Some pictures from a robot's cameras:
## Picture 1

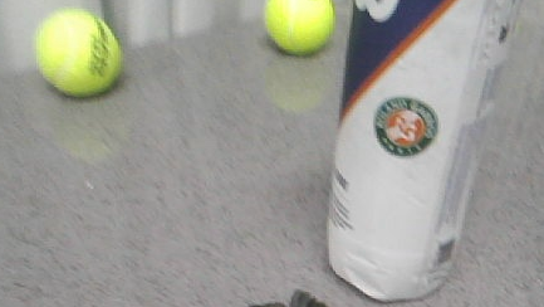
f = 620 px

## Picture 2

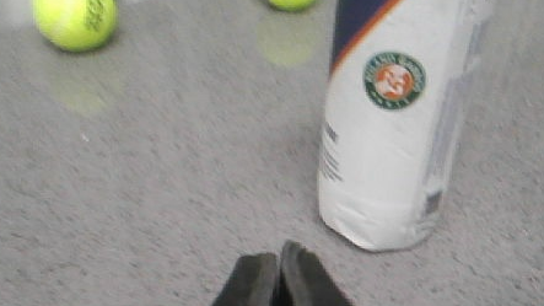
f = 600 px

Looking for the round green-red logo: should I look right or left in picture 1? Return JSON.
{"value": "right"}

